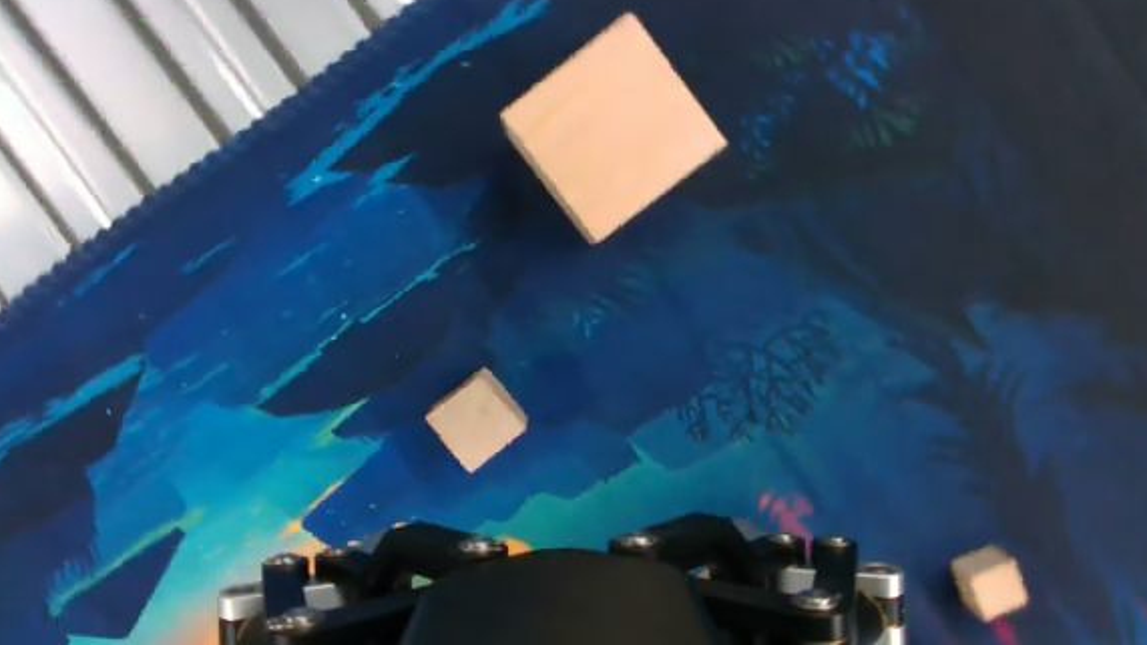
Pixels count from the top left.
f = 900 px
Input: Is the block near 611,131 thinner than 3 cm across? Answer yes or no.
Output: no
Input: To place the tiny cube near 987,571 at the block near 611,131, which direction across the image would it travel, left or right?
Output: left
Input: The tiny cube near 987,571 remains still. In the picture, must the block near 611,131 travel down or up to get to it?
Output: down
